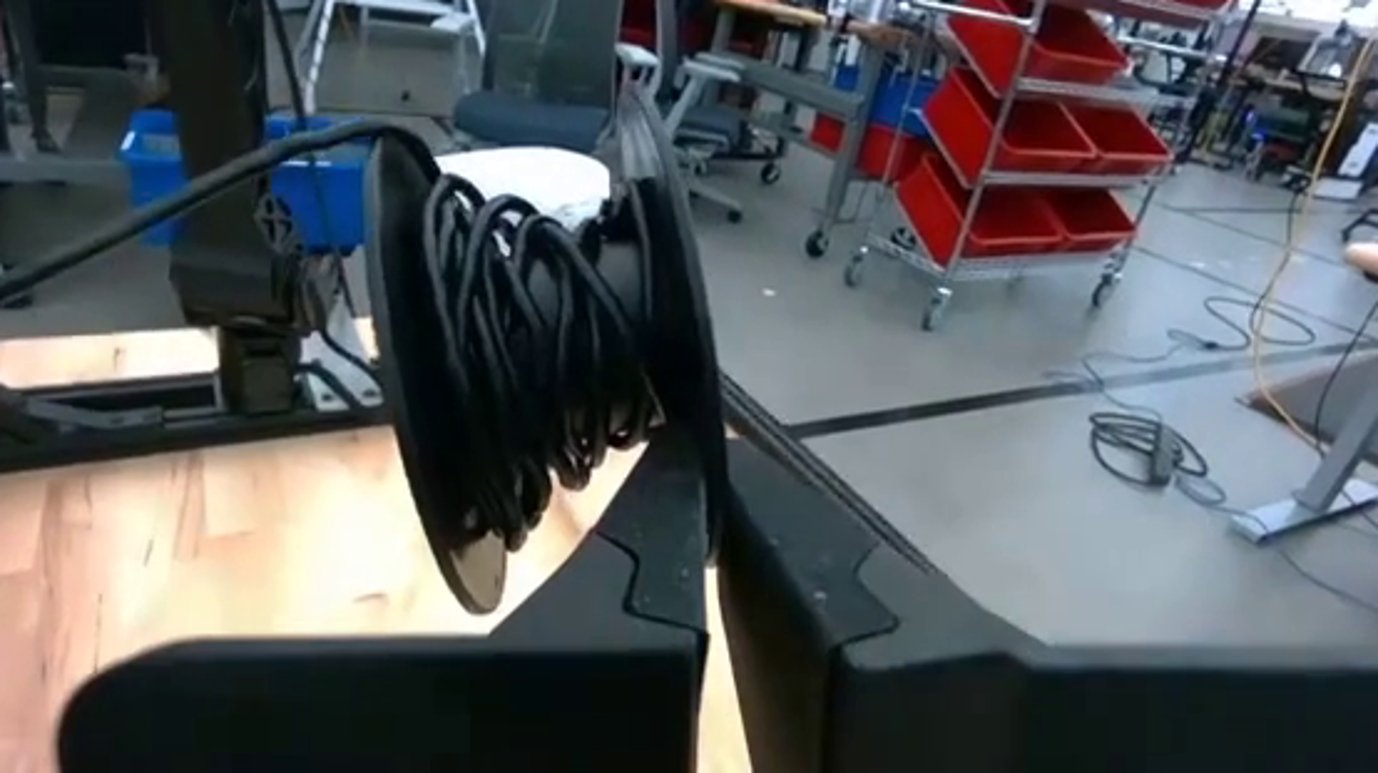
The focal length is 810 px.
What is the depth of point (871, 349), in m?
2.756
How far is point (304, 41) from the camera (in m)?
4.196
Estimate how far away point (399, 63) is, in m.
4.641
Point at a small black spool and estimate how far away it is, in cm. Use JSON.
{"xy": [448, 461], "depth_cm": 11.0}
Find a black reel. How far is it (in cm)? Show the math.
Pixel: (543, 326)
Edge pixels: (385, 381), (709, 327)
Span in the image = sqrt((709 - 385)^2 + (381 - 327)^2) = 328 px
Actual span ≈ 4.2 cm
Depth = focal length * actual span / span in the image = 810 * 4.2 / 328 = 10.4 cm
